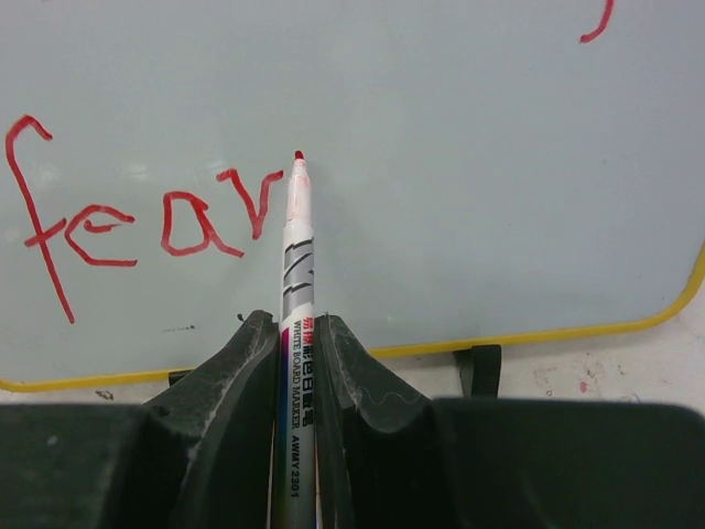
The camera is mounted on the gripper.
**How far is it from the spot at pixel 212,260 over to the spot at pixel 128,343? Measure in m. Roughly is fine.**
0.06 meters

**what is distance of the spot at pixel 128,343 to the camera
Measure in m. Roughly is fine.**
0.22 meters

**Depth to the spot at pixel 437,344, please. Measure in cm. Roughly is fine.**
23 centimeters

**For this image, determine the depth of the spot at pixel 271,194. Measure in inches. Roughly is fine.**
7 inches

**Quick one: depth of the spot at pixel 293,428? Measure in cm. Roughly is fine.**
11 centimeters

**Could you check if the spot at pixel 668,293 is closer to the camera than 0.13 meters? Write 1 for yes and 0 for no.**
0

